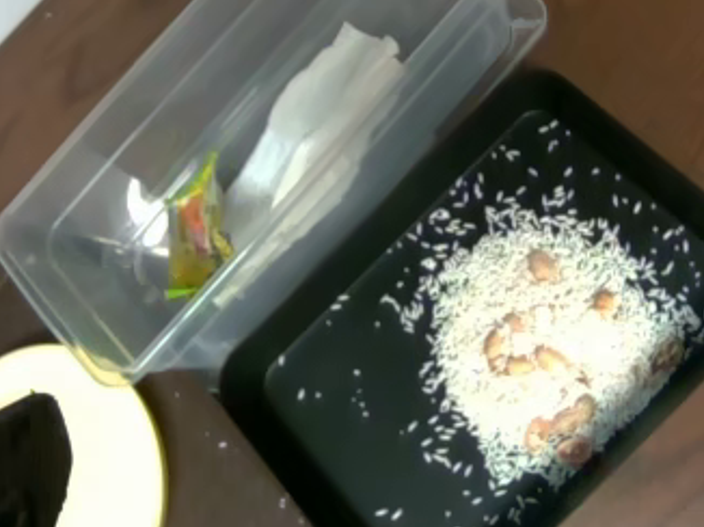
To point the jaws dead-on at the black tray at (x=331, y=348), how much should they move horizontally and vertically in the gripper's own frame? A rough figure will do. Go 46 mm left and 188 mm down.
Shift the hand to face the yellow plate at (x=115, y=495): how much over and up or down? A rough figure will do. 182 mm left and 277 mm down.
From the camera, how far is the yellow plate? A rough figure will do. The depth is 437 mm.
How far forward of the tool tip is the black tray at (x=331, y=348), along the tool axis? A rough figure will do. 281 mm ahead.
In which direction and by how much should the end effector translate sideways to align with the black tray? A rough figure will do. Maybe 46 mm left.
